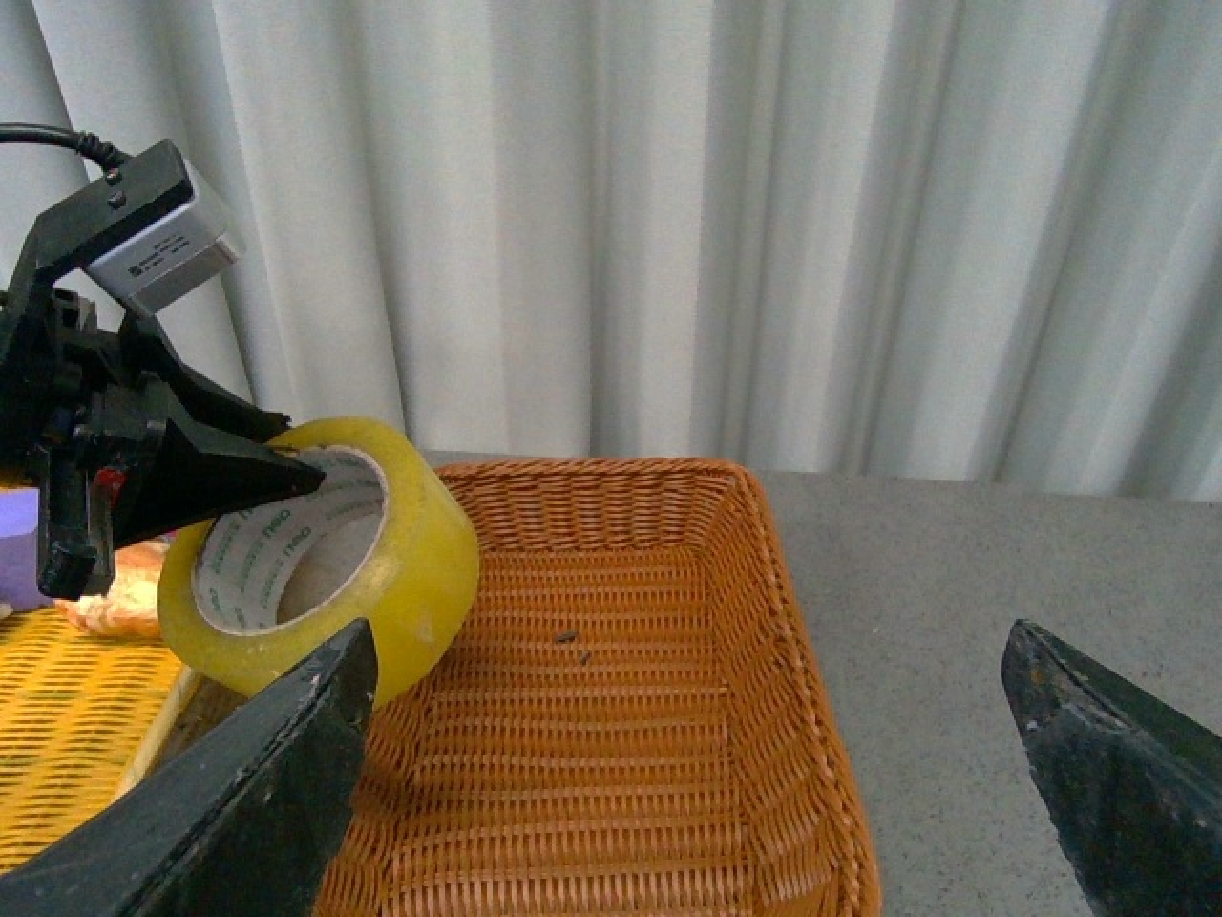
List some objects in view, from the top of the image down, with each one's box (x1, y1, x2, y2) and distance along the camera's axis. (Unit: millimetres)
white curtain: [0, 0, 1222, 499], 604 mm
purple object: [0, 489, 53, 611], 470 mm
yellow plastic basket: [0, 609, 183, 873], 420 mm

